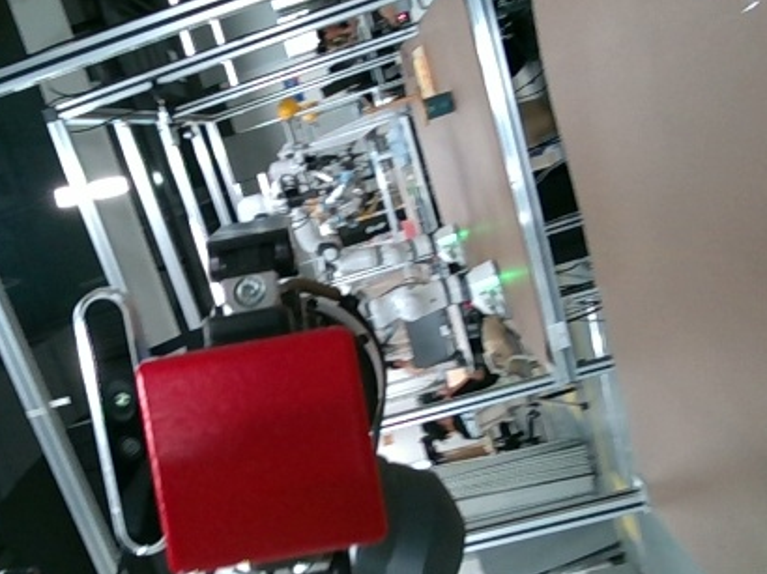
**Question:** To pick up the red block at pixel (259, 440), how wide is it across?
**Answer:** Somewhere near 4.9 cm.

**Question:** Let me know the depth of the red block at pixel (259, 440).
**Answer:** About 16.3 cm.

